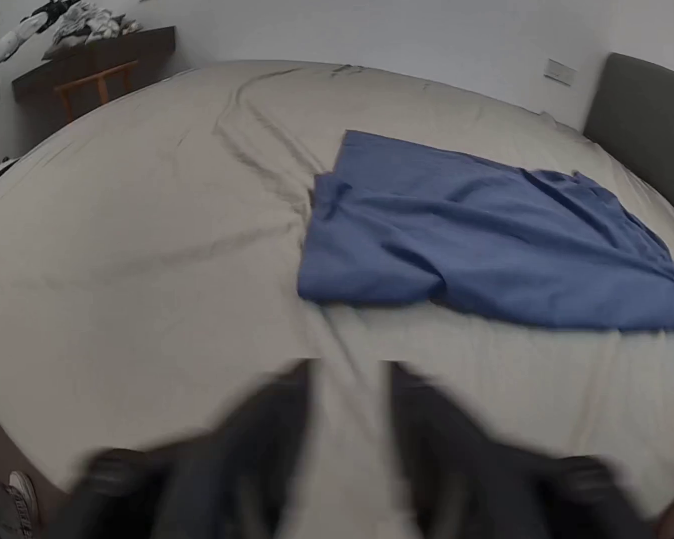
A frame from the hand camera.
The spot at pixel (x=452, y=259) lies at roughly 26.1 centimeters from the camera.
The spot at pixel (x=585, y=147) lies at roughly 74.6 centimeters from the camera.
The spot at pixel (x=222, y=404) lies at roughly 16.7 centimeters from the camera.
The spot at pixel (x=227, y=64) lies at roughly 101.0 centimeters from the camera.
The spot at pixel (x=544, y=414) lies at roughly 16.4 centimeters from the camera.
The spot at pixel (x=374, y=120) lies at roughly 53.9 centimeters from the camera.
